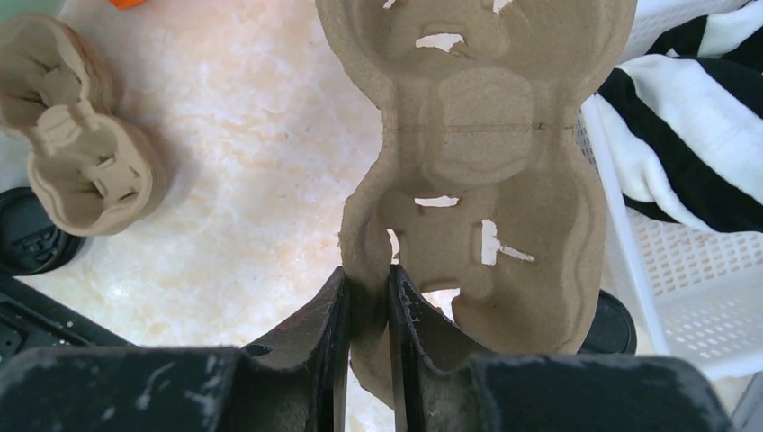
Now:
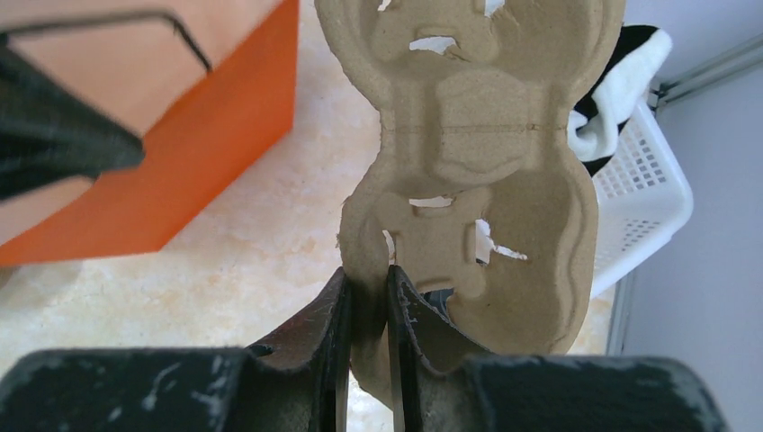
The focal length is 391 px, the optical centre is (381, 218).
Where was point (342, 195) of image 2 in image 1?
hidden
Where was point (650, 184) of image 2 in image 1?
out of view
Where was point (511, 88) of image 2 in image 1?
moved
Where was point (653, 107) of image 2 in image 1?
out of view
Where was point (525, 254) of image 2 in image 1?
moved
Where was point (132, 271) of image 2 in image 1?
[257, 218]
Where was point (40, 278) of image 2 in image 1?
[182, 206]
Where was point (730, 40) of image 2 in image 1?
out of view
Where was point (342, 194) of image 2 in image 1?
hidden
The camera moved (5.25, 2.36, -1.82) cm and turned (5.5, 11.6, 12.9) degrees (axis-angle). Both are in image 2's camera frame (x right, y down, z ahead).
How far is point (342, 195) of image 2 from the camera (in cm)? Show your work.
In image 1: hidden, so can't triangulate
Depth ≈ 48.0 cm
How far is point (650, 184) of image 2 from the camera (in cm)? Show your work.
In image 1: out of view, so can't triangulate
Depth ≈ 49.1 cm
